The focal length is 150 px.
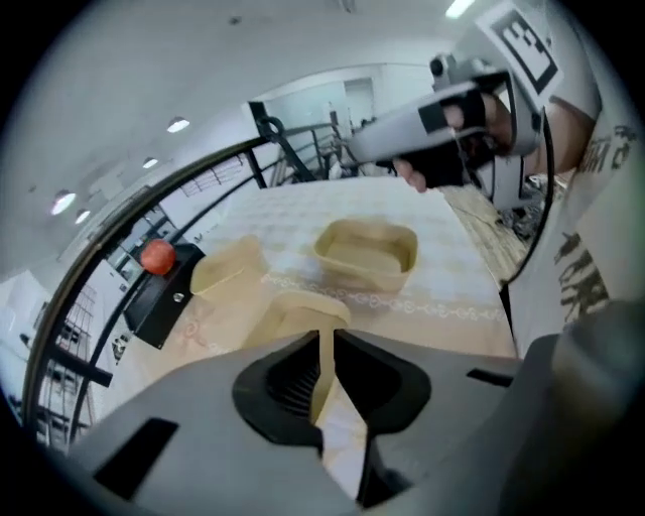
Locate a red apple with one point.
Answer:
(155, 255)

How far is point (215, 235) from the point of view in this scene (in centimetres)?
47.8

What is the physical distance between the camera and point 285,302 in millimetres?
231

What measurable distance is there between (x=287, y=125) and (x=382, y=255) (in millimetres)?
5437

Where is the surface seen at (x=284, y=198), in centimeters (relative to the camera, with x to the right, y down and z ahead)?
(-15.4, -23.2, 56.9)

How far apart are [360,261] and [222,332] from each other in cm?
27.5

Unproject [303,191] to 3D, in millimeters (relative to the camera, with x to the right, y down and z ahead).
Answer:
(-80, -259, 577)

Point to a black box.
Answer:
(162, 298)

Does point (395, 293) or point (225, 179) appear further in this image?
point (225, 179)

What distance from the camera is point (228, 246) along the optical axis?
331 millimetres

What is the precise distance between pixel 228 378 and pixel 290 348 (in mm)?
38

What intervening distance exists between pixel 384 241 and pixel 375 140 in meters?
0.213

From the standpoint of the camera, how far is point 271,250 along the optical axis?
349 mm

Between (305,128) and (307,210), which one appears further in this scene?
(305,128)

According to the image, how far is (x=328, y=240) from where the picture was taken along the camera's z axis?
29.7 centimetres

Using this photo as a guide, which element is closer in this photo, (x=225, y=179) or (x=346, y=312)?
(x=346, y=312)

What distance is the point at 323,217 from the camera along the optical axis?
0.410m

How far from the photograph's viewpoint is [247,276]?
10.53 inches

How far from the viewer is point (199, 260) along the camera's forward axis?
1.002 ft
